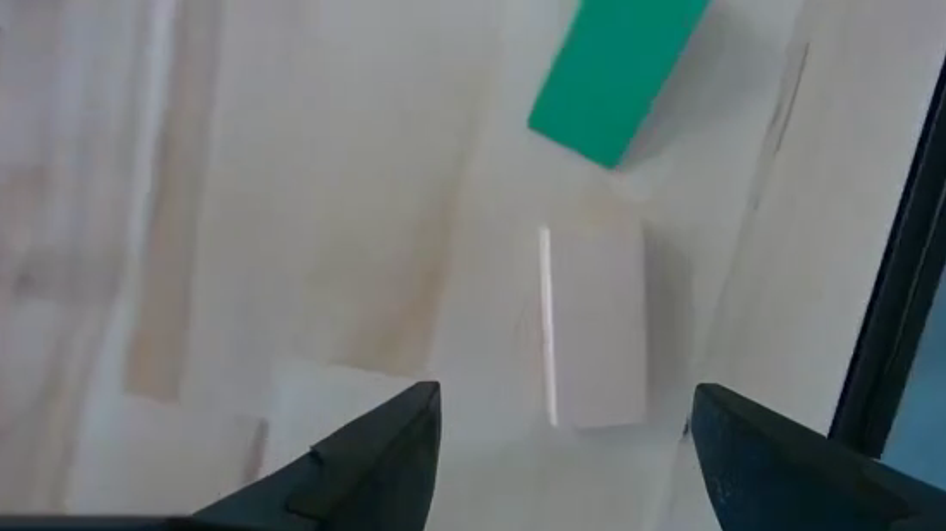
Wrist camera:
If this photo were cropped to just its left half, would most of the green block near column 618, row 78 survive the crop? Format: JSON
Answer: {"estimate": "no"}
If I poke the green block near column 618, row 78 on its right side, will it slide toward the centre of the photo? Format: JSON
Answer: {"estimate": "yes"}
